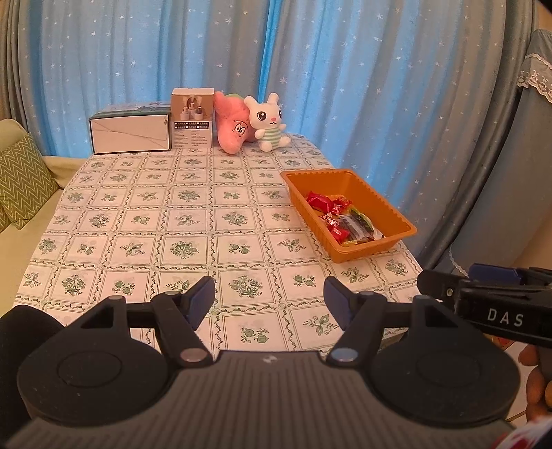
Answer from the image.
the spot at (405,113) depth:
98.7 centimetres
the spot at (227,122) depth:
78.9 centimetres
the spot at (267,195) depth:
63.2 centimetres
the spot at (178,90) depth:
70.9 centimetres
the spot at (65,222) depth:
44.5 centimetres
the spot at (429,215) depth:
120.6 centimetres
